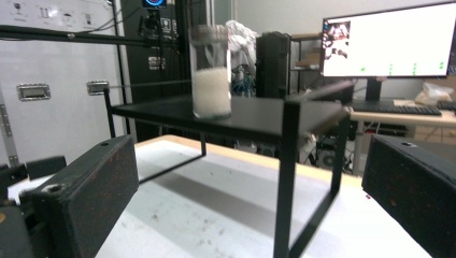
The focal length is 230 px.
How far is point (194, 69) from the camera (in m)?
0.267
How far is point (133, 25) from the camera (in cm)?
186.1
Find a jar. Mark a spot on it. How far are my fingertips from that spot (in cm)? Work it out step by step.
Where the fingertips would meet: at (246, 142), depth ≈ 11.2 cm
Jar: at (210, 49), depth ≈ 25.4 cm
Forward = object depth − fingertip depth = 25.4 − 11.2 = 14.2 cm
Right of the fingertips ≈ -2.8 cm
Down from the fingertips ≈ -9.2 cm
Total distance = √(forward² + right² + down²) = √(14.2² + (-2.8)² + (-9.2)²) = 17.1 cm
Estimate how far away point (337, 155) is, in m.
0.372
